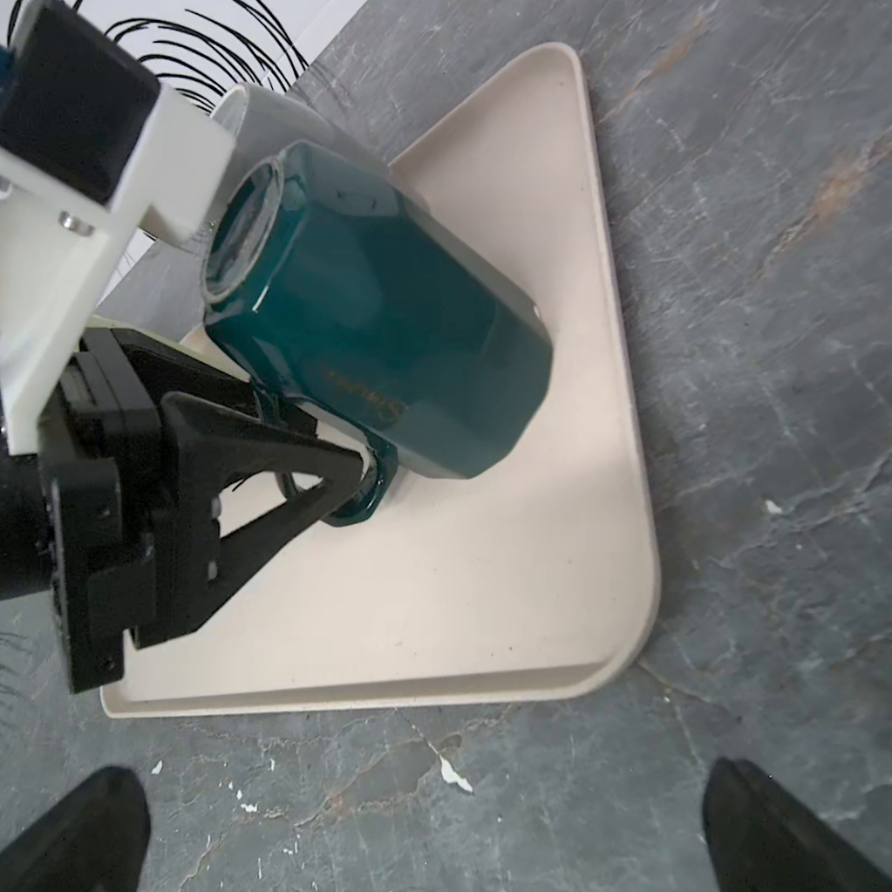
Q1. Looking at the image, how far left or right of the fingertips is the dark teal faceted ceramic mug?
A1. left: 0.014 metres

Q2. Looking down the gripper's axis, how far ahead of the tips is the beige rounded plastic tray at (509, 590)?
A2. around 0.106 metres

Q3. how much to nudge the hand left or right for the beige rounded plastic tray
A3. right: 0.029 metres

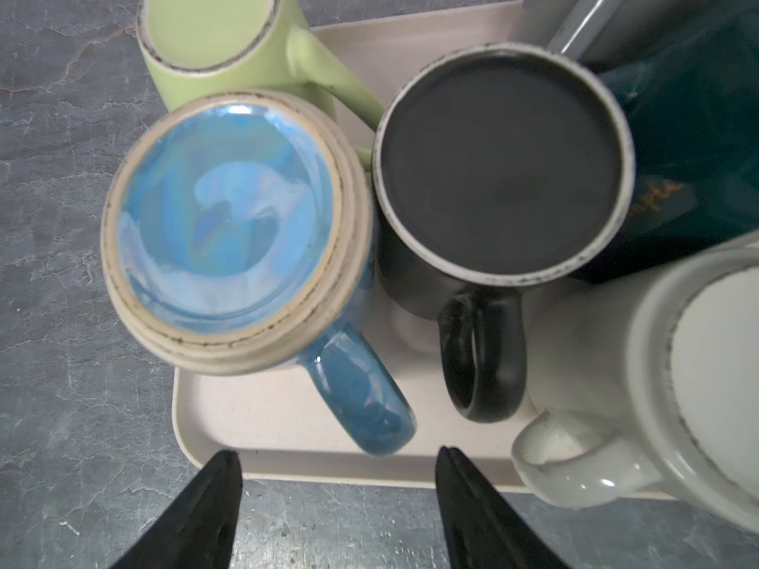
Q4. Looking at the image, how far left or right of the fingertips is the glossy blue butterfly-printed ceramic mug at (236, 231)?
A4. left: 0.029 metres

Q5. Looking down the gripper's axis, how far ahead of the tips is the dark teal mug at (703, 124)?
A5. around 0.043 metres

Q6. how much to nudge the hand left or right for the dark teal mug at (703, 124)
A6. right: 0.109 metres

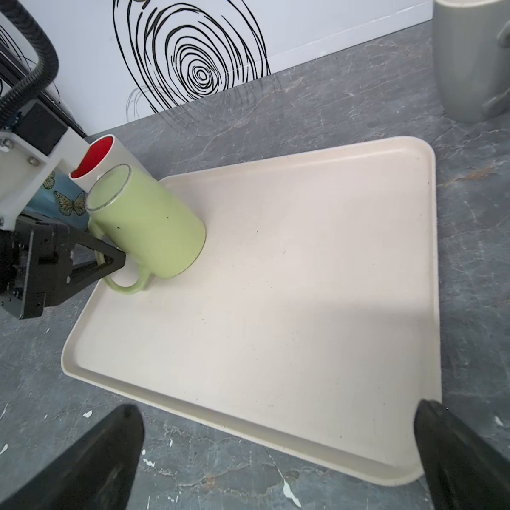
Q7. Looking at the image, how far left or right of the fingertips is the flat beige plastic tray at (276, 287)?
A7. left: 0.003 metres

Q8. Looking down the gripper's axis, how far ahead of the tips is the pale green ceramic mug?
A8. around 0.208 metres

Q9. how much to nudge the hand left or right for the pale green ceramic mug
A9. left: 0.130 metres

